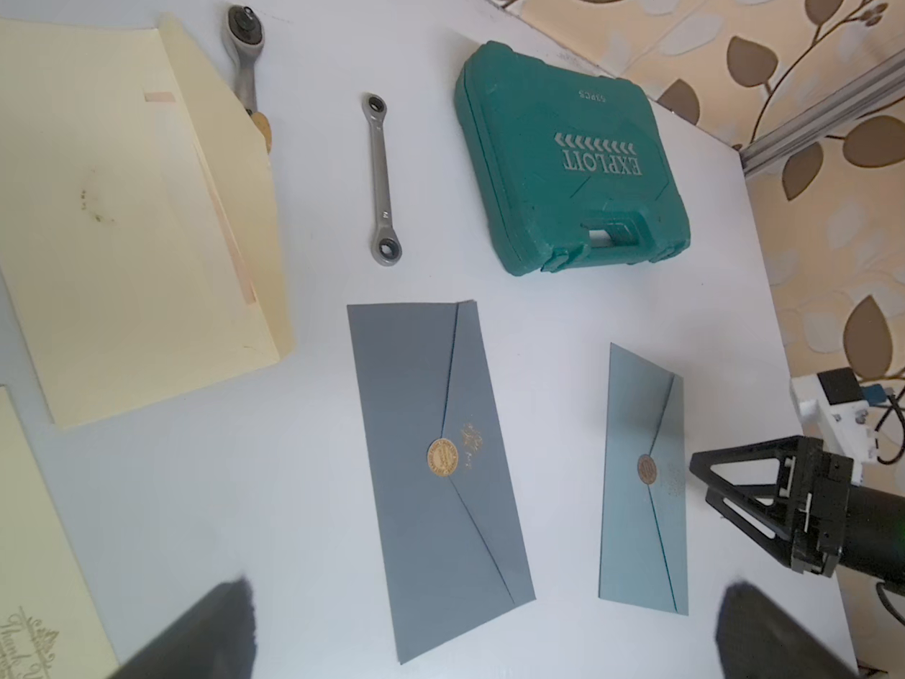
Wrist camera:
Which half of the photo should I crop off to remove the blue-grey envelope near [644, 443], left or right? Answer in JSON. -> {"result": "right"}
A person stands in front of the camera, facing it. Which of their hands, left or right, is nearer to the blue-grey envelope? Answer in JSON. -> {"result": "left"}
